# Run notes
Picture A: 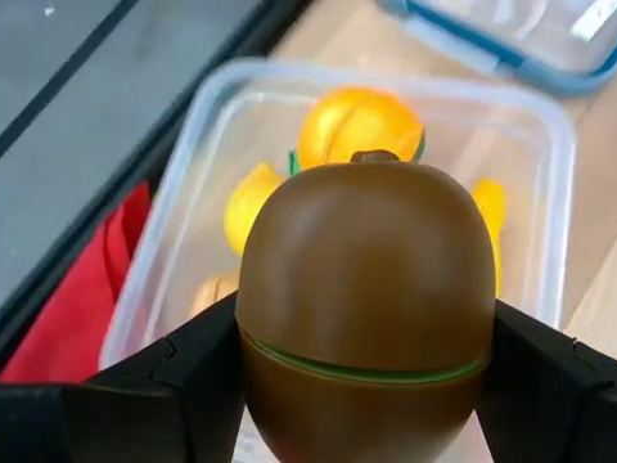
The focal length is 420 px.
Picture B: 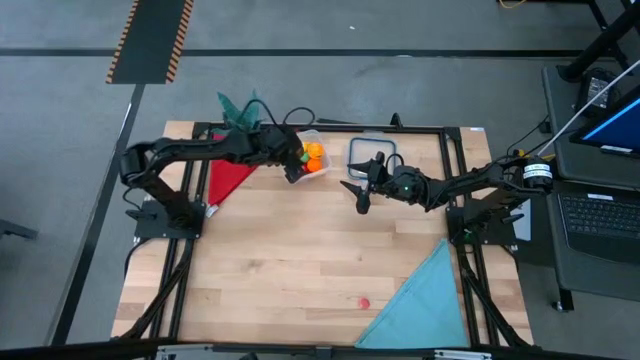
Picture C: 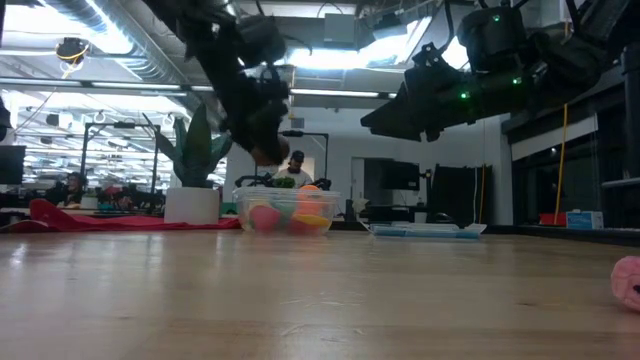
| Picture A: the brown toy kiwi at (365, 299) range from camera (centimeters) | 6.3 |
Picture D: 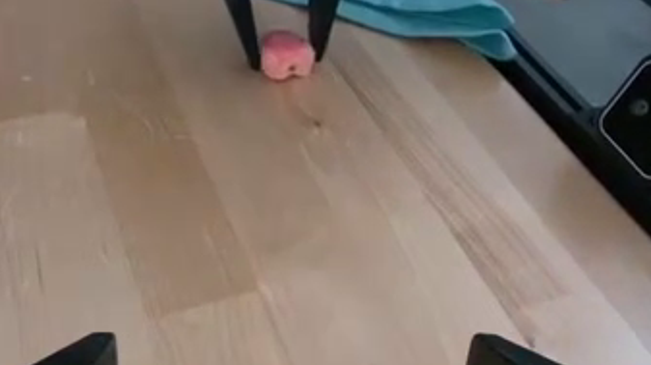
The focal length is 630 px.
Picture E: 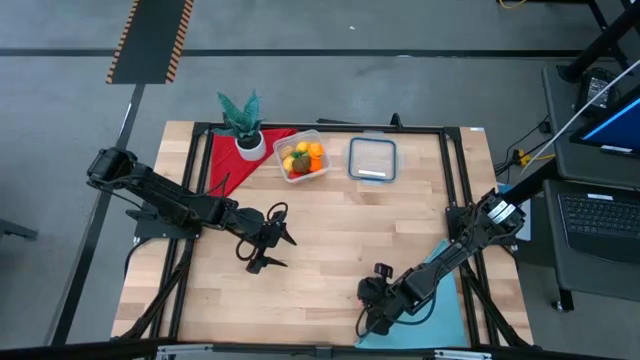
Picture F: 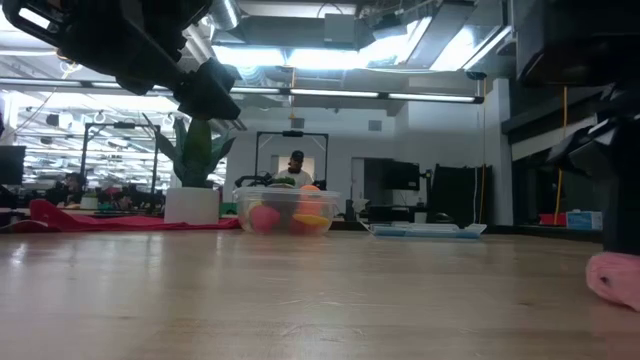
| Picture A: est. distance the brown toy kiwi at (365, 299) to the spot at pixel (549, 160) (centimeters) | 14.1 |
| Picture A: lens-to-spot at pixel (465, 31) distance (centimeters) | 25.8 |
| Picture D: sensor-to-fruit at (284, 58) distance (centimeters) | 34.3 |
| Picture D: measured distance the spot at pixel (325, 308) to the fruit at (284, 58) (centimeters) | 14.9 |
